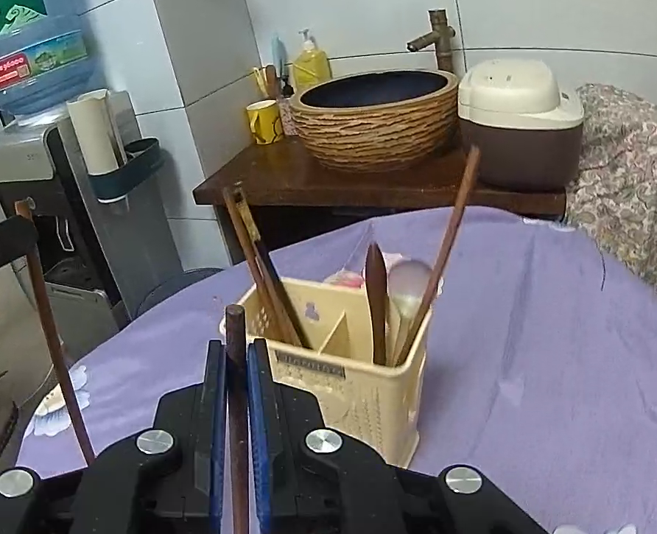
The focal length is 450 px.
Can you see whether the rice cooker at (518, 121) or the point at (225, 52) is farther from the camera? point at (225, 52)
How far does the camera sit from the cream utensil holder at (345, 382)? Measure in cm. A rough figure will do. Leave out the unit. 29
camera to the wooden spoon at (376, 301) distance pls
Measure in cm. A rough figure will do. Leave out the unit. 32
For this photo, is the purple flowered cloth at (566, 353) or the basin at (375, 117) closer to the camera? purple flowered cloth
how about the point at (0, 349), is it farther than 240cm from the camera No.
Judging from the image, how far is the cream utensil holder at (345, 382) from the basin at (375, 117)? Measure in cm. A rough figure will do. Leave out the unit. 62
